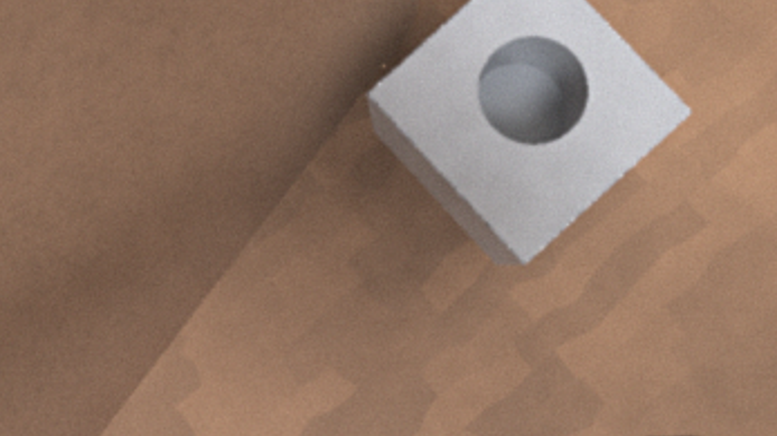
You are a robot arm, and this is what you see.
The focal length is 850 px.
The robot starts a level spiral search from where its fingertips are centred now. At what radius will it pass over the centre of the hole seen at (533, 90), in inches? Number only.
3
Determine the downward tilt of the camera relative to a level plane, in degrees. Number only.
87
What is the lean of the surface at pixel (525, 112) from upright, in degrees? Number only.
90
